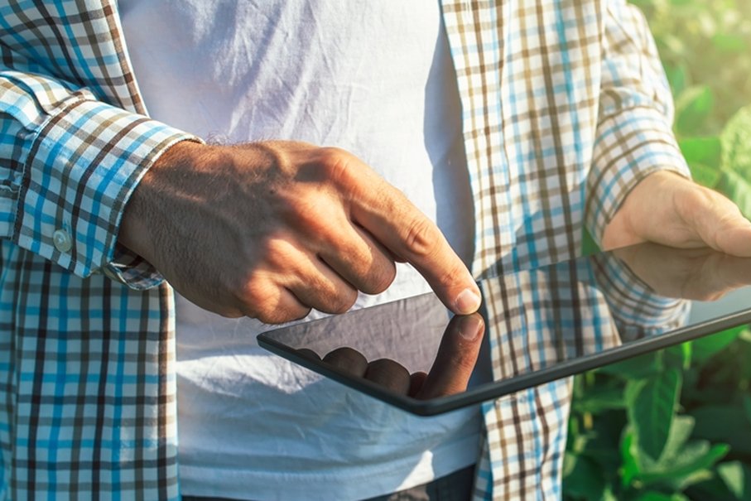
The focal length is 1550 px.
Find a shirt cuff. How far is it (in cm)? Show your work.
Position in the image: (88, 186)
Edges: (73, 272), (103, 103)
Size in the image = sqrt((103 - 73)^2 + (272 - 103)^2) = 172 px
Real size: about 7.7 cm
Depth = focal length * real size / size in the image = 1550 * 7.7 / 172 = 69.4 cm
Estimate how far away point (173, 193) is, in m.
0.680
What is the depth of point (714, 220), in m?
0.781
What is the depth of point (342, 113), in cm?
78.6
